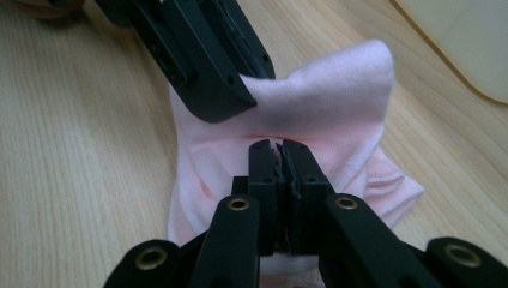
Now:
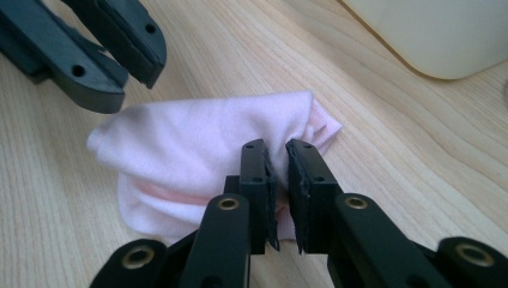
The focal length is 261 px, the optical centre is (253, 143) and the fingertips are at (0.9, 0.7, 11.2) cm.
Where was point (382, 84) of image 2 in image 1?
[441, 103]
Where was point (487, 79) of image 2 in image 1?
out of view
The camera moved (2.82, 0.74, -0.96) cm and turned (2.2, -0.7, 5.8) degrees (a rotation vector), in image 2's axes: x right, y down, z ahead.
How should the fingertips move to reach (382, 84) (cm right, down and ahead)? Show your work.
Match in image 1: (441, 103)
Lens distortion: small
With the camera's turn undone = (441, 103) rotated by (-2.2, 0.7, -5.8) degrees = (440, 94)
Disparity in x = 440 - 382 = 58 px
Pixels from centre = 440 - 253 = 187 px
Depth = (focal length * move right - pixels from centre * move ahead) / disparity = (261 * 2.82 - 187 * (-0.96)) / 58 = (736.02 - (-179.52)) / 58 = 915.54 / 58 = 15.8 cm
Right of the camera = (x - centre x) * depth / focal length = (382 - 253) * 15.8 / 261 = 7.8 cm
Down from the camera = (y - centre y) * depth / focal length = (84 - 143) * 15.8 / 261 = -3.6 cm
Offset = (right, down, depth) - fingertips = (7.8, -3.6, 15.8) - (0.9, 0.7, 11.2) = (6.9, -4.3, 4.6) cm
Between the fingers? no
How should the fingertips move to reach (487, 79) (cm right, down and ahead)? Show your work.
Match in image 1: out of view, so can't triangulate
Depth ≈ 16.1 cm
Right of the camera = (x - centre x) * depth / focal length = (487 - 253) * 16.1 / 261 = 14.4 cm
Down from the camera = (y - centre y) * depth / focal length = (79 - 143) * 16.1 / 261 = -3.9 cm
Offset = (right, down, depth) - fingertips = (14.4, -3.9, 16.1) - (0.9, 0.7, 11.2) = (13.5, -4.6, 4.9) cm
Between the fingers? no
